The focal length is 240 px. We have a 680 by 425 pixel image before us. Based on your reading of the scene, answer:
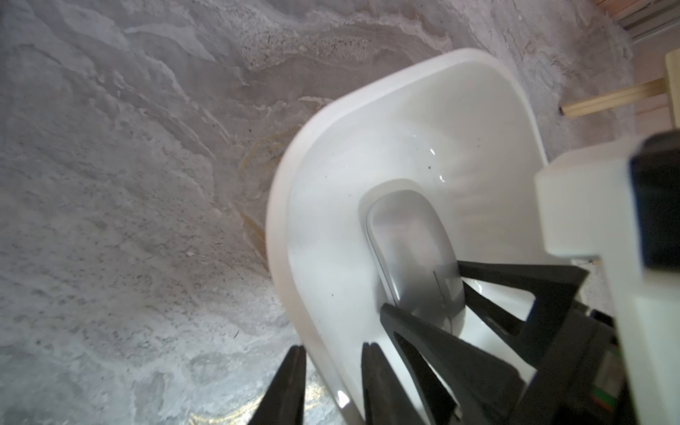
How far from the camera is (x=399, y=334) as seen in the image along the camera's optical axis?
0.133m

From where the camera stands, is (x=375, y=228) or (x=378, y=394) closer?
(x=378, y=394)

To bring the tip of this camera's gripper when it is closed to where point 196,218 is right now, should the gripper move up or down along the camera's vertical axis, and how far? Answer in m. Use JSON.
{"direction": "up", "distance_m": 0.050}

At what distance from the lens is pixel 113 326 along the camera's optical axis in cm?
10.7

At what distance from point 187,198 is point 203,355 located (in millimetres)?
76

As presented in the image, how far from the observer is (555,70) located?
27.2 cm

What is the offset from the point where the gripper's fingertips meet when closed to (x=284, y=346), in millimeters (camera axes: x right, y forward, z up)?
(-29, 43, -20)

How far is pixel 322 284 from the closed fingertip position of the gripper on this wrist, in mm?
52

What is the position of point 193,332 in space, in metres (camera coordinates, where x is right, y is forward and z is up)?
(-0.071, 0.120, -0.054)

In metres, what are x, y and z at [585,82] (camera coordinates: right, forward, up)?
(0.322, 0.304, 0.162)

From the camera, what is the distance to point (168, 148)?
4.60 inches

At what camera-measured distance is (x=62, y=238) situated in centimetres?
10.1

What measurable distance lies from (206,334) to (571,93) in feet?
1.434

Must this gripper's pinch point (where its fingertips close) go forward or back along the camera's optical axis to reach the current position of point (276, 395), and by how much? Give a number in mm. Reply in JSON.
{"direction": "back", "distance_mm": 28}

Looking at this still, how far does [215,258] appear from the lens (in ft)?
0.408

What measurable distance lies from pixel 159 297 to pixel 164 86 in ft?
0.314

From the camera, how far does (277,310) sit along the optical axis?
0.449ft

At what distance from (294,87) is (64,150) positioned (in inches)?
4.33

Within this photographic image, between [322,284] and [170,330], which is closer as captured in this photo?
[170,330]

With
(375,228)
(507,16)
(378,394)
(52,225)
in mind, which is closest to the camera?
(378,394)

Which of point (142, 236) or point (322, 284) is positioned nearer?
point (142, 236)

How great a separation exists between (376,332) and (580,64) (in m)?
0.402

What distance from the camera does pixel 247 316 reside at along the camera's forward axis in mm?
131

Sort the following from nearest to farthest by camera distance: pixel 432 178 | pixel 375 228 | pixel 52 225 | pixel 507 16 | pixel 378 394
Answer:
pixel 378 394, pixel 52 225, pixel 375 228, pixel 432 178, pixel 507 16

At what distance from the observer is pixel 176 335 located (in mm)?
117

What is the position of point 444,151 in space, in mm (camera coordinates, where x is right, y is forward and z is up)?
(86, 185, 48)

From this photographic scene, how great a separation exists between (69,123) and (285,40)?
0.366ft
